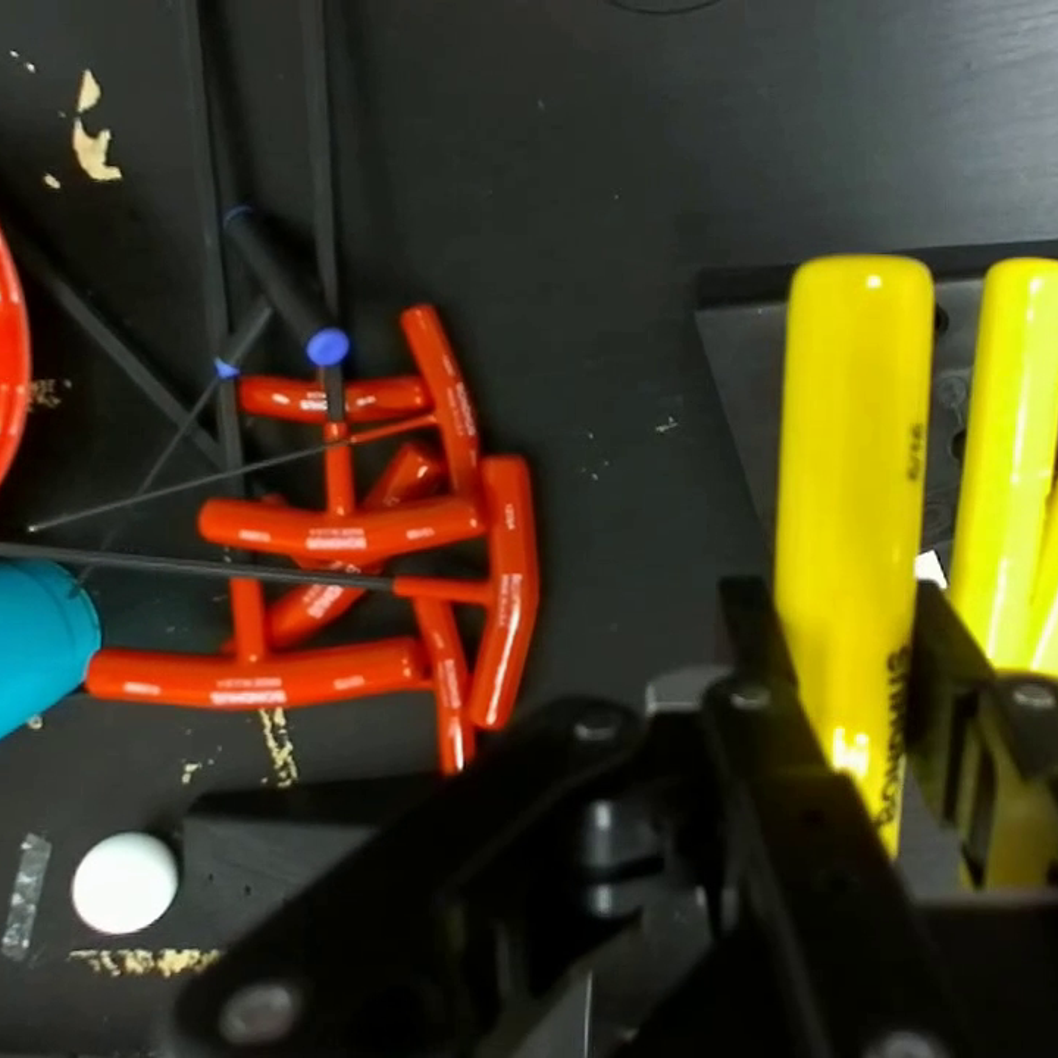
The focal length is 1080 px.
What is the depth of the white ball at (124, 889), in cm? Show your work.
Physical span ≈ 4.0 cm
Opposite edges: (124, 833), (124, 933)
Span in the image = 933 - 833 = 100 px
Depth = focal length · physical span / span in the image = 1080 · 4.0 / 100 = 43.2 cm
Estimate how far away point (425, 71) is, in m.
0.372
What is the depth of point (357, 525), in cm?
37.4
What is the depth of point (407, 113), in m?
0.377
